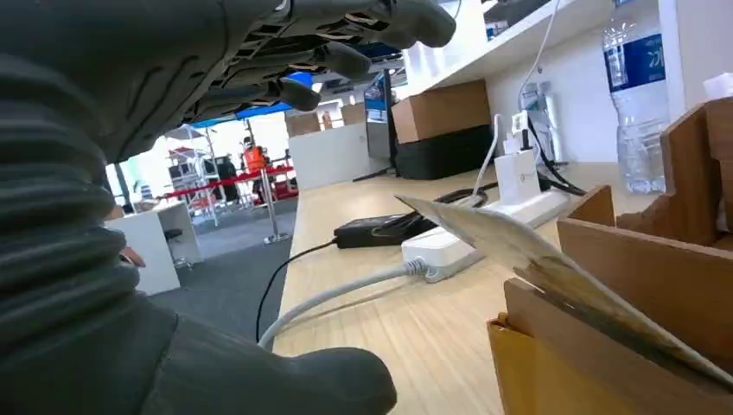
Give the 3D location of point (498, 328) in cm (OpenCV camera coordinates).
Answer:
(4.3, 4.1, 12.6)

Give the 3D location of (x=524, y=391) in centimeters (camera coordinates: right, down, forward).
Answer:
(5.0, 6.0, 12.1)

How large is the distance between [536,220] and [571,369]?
29.5 cm

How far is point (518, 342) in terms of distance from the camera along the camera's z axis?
11.9 cm

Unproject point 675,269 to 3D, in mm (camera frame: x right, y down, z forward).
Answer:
(72, 14, 88)

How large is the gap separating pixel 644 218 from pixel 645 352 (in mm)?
75

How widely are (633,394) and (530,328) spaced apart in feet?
0.120

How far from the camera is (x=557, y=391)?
10.6cm

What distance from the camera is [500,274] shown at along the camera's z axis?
289 mm

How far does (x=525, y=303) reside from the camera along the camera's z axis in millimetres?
115

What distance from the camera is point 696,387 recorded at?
0.214ft

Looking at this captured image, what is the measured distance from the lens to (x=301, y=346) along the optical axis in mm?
247

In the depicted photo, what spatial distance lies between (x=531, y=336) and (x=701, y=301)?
1.75 inches

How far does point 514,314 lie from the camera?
0.123 meters

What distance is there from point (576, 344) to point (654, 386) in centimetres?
2.1

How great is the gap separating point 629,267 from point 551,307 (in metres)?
0.024

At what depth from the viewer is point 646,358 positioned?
0.074m

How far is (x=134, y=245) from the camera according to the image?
256.9cm
